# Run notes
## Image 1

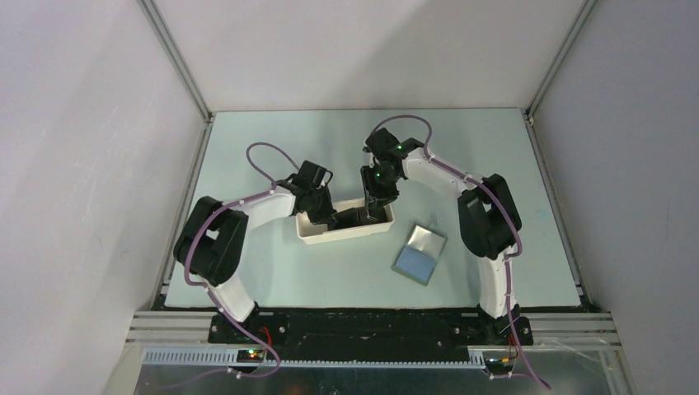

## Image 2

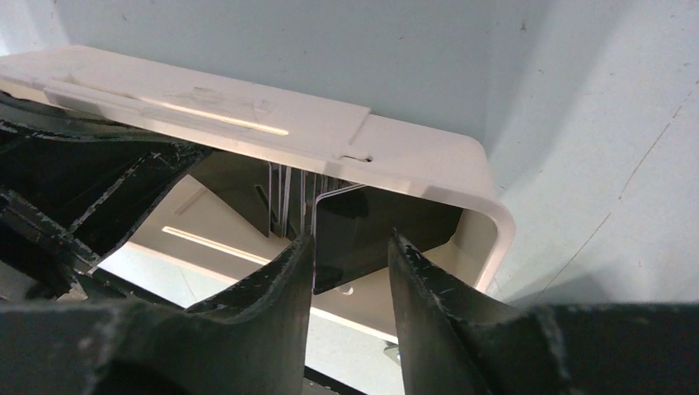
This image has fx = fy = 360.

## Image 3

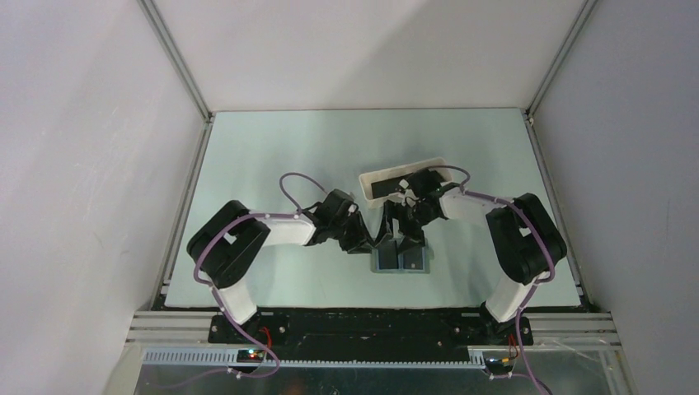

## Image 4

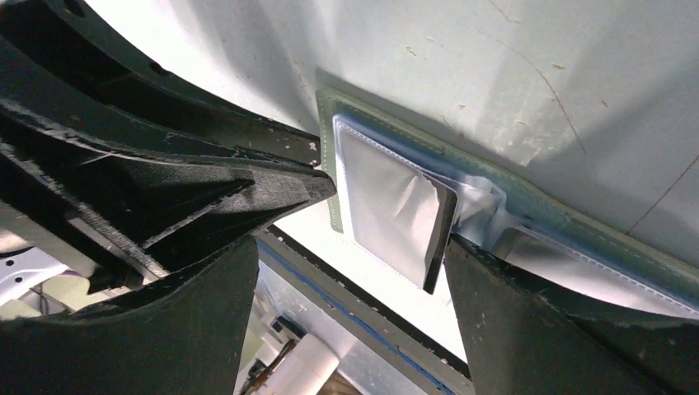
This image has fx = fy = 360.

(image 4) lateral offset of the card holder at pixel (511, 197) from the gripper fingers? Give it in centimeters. Right: 5.2 cm
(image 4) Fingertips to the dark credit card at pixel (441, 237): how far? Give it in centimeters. 3.7 cm
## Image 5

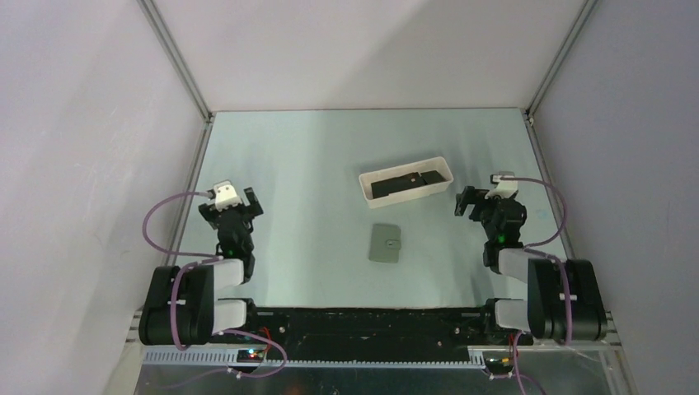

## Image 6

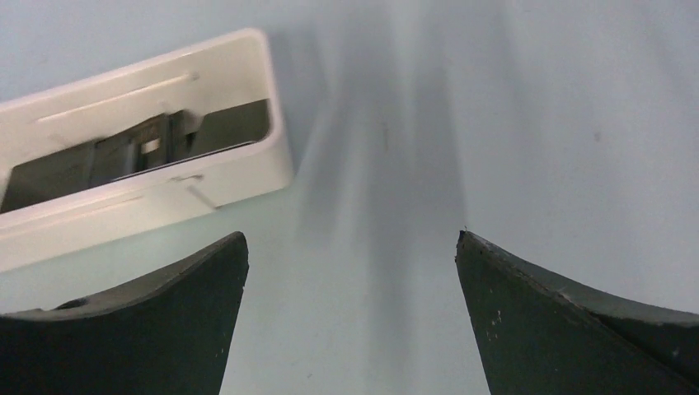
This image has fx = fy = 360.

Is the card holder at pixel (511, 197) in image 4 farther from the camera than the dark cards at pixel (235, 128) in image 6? No
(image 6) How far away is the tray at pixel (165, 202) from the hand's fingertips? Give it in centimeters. 13.9 cm
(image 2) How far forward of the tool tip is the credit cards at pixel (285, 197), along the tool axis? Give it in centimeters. 3.8 cm
